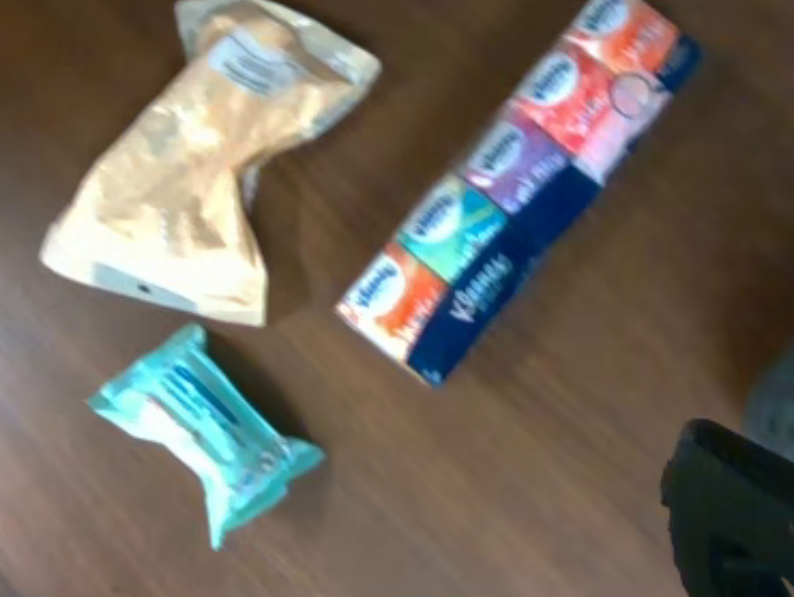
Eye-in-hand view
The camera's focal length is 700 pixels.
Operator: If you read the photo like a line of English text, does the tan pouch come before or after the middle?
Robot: before
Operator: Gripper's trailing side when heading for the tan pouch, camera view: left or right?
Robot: right
